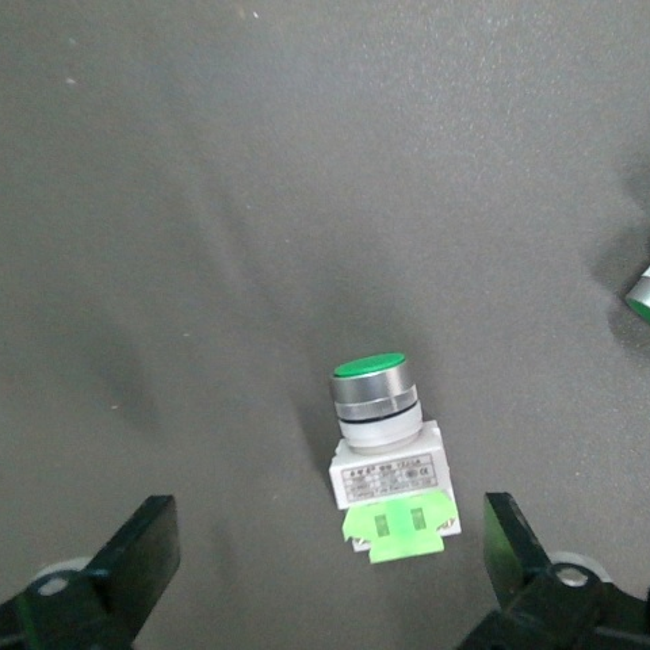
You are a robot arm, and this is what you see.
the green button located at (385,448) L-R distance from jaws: Right 0.6 inches.
